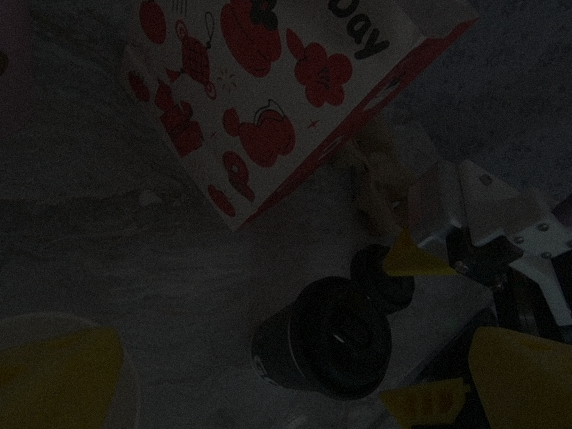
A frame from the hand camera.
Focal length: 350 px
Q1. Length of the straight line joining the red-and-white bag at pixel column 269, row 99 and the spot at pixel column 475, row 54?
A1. Approximately 622 millimetres

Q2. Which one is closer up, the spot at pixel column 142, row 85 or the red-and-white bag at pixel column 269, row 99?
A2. The red-and-white bag at pixel column 269, row 99

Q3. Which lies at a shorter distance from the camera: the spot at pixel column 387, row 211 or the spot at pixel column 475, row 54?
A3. The spot at pixel column 387, row 211

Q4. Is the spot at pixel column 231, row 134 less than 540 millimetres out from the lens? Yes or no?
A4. Yes

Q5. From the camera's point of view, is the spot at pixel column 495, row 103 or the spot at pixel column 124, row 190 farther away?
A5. The spot at pixel column 495, row 103

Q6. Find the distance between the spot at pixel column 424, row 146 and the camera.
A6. Approximately 686 millimetres

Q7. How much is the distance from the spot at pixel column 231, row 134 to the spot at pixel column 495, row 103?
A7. Approximately 610 millimetres

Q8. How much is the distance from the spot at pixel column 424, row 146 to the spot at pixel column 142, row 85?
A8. Approximately 529 millimetres

